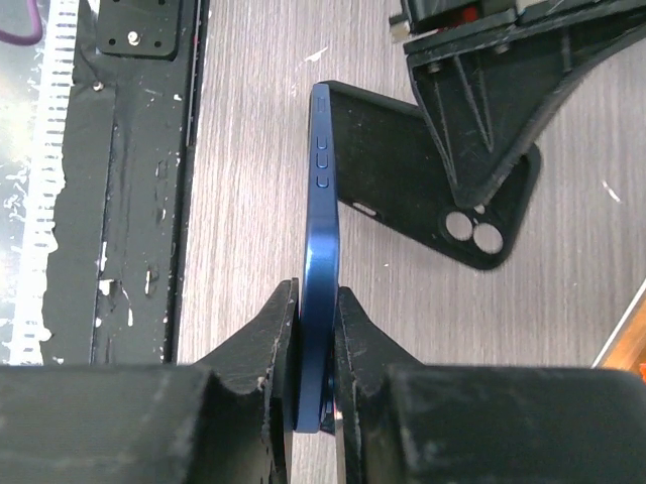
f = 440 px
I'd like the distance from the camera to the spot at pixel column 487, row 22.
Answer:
16.2 centimetres
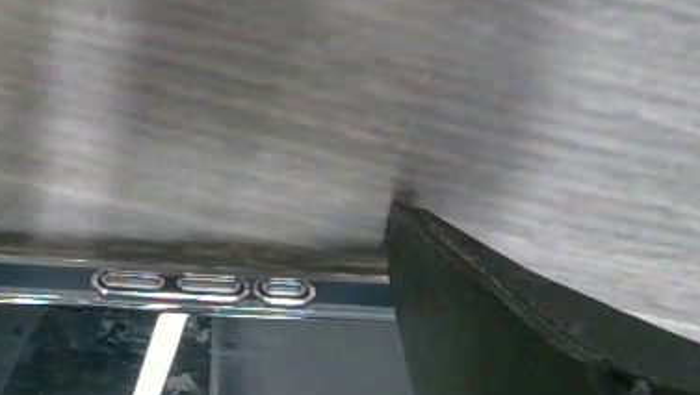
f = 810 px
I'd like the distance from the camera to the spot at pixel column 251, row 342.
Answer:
16.9 centimetres
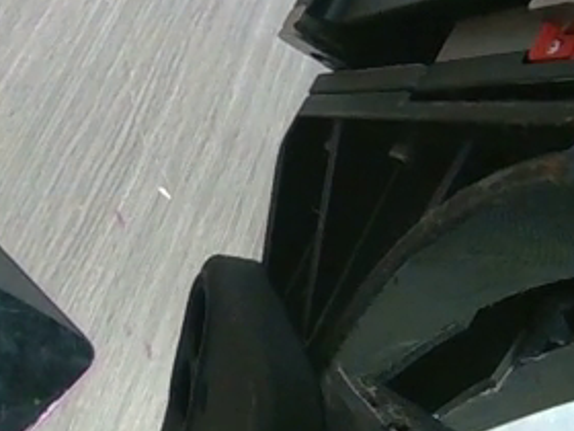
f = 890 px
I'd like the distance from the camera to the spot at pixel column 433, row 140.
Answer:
15.0 centimetres
